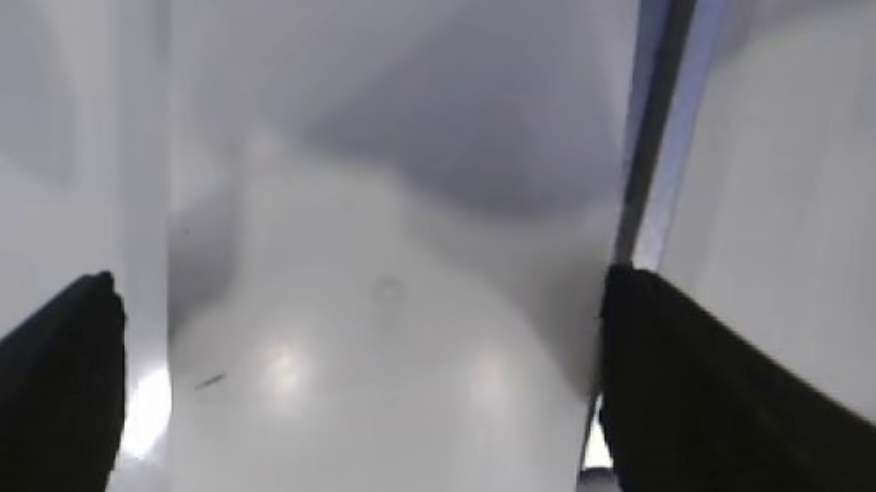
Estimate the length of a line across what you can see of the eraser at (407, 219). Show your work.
Physical size ≈ 6.2 cm
Opposite edges: (169, 217), (615, 222)
Apparent size = √((615 - 169)² + (222 - 217)²) = 446 px
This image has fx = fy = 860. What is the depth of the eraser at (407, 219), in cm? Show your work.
Depth = focal length × physical size / apparent size = 860 × 6.2 / 446 = 12.0 cm
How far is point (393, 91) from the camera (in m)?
0.12
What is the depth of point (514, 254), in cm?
12.1
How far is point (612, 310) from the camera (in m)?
0.12
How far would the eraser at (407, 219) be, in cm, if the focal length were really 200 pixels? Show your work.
Depth = focal length × physical size / apparent size = 200 × 6.2 / 446 = 2.8 cm
